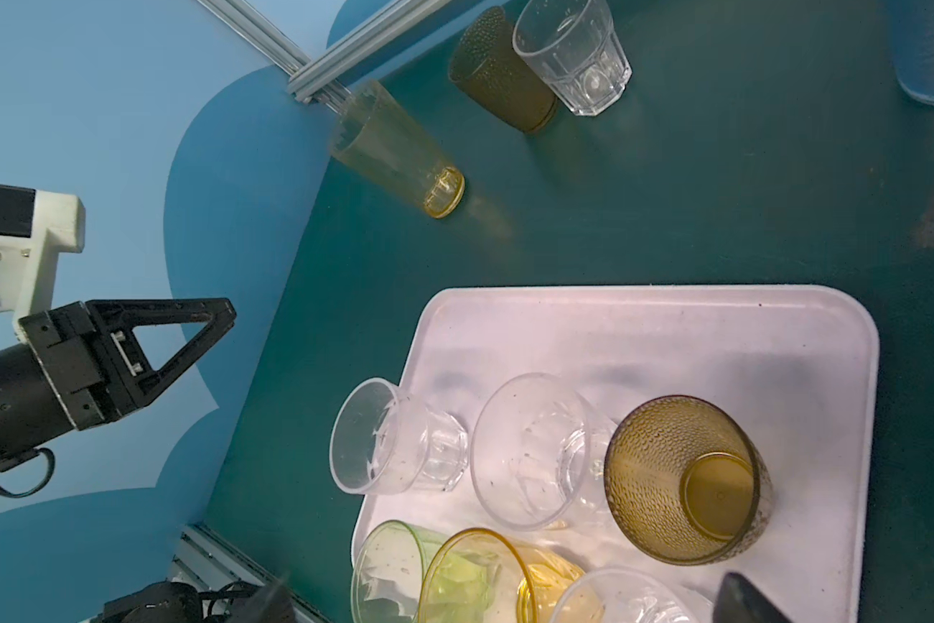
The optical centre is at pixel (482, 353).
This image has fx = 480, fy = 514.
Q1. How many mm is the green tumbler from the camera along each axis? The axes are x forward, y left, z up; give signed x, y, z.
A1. (339, 73, -166)

